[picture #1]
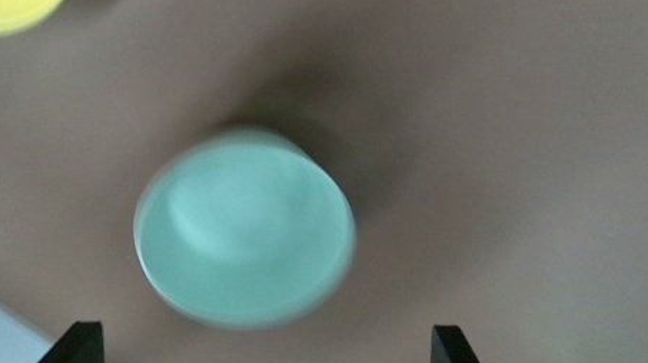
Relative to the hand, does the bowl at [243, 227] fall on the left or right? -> Left
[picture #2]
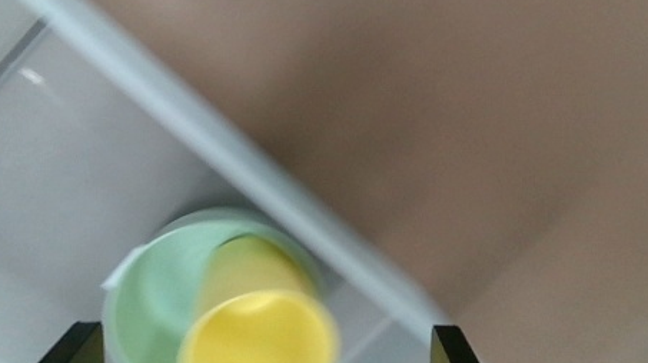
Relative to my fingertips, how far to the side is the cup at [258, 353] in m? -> Left by 0.015 meters
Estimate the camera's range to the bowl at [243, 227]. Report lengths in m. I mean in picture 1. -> 0.339 meters
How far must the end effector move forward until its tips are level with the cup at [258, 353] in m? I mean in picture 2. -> 0.129 meters
